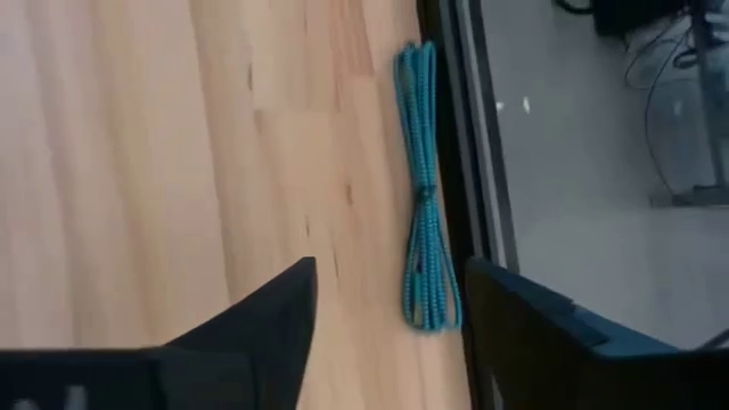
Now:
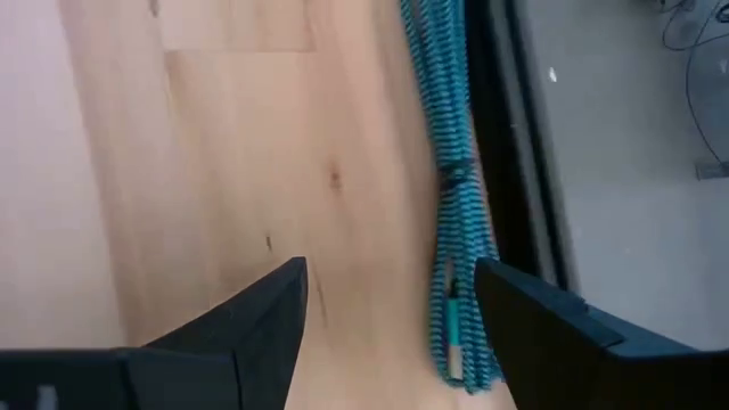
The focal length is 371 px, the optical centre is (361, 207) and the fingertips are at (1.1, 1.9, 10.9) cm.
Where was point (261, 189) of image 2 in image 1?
[305, 198]
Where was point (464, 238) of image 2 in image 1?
[427, 236]
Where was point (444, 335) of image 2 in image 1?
[411, 296]
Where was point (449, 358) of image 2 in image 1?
[413, 311]
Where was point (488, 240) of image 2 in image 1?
[442, 237]
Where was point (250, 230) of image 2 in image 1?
[297, 223]
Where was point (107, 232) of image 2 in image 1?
[221, 223]
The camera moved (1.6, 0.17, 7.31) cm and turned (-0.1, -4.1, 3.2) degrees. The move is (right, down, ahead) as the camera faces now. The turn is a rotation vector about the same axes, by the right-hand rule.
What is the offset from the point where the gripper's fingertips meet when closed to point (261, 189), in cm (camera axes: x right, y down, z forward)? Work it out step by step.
Match in image 1: (305, 198)
Lens distortion: small
With the camera's turn undone = (305, 198) rotated by (0.1, 4.1, -3.2) degrees = (331, 200)
Disparity in x = 331 - 261 = 70 px
Pixels from centre = 331 - 361 = -30 px
Depth = (focal length · move right - pixels from centre · move ahead) / disparity = (371 · 1.6 - (-30) · 7.31) / 70 = (593.6 - (-219.3)) / 70 = 812.9 / 70 = 11.6 cm
Right of the camera = (x - centre x) · depth / focal length = (261 - 361) · 11.6 / 371 = -3.1 cm
Down from the camera = (y - centre y) · depth / focal length = (189 - 207) · 11.6 / 371 = -0.6 cm
Offset = (right, down, depth) - fingertips = (-3.1, -0.6, 11.6) - (1.1, 1.9, 10.9) = (-4.2, -2.5, 0.7) cm
Would the fingertips close on that exact spot? no
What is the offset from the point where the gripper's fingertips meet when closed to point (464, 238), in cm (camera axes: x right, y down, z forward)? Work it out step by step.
Match in image 1: (427, 236)
Lens distortion: small
With the camera's turn undone = (427, 236) rotated by (0.1, 4.1, -3.2) degrees = (456, 231)
Disparity in x = 456 - 464 = -8 px, too small to triangulate
Depth by eye ≈ 13.1 cm
Right of the camera = (x - centre x) · depth / focal length = (464 - 361) · 13.1 / 371 = 3.6 cm
Down from the camera = (y - centre y) · depth / focal length = (238 - 207) · 13.1 / 371 = 1.1 cm
Offset = (right, down, depth) - fingertips = (3.6, 1.1, 13.1) - (1.1, 1.9, 10.9) = (2.5, -0.8, 2.2) cm
Would the fingertips close on that exact spot? no
